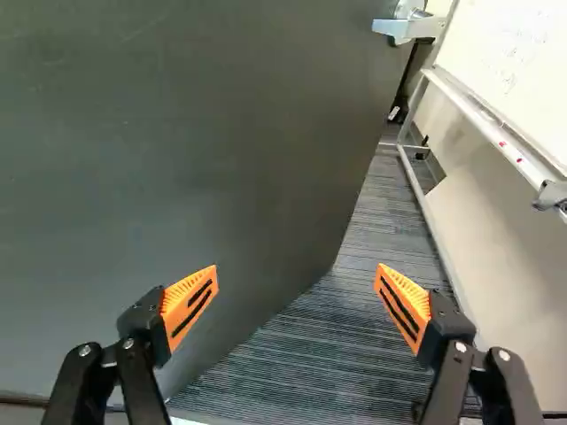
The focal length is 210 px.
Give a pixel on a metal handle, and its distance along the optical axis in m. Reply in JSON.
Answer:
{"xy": [412, 25], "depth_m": 0.321}

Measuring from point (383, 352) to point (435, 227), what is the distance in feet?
2.60

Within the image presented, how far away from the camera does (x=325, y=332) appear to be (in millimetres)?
944

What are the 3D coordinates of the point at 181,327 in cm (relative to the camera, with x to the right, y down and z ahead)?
(-7.1, 6.8, 13.6)

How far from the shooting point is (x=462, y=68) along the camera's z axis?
3.636 feet

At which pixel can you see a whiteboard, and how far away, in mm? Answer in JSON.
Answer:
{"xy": [523, 72], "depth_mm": 746}

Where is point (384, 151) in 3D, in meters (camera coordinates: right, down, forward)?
(0.863, -0.654, 1.962)

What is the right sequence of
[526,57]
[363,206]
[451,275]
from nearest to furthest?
1. [526,57]
2. [451,275]
3. [363,206]

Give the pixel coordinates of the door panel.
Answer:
(178,133)

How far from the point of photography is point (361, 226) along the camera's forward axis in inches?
53.45

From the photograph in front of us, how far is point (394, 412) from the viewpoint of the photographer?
0.77 m

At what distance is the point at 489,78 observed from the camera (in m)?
0.91

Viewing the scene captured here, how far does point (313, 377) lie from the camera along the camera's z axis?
836mm

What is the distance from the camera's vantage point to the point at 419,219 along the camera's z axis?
4.651 feet

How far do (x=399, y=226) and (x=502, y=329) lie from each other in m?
0.70

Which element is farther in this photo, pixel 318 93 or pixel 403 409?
pixel 403 409

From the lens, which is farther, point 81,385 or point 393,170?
point 393,170

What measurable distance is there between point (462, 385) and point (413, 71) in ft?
10.38

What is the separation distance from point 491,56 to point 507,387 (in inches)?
55.49

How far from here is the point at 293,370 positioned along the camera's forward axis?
33.41 inches
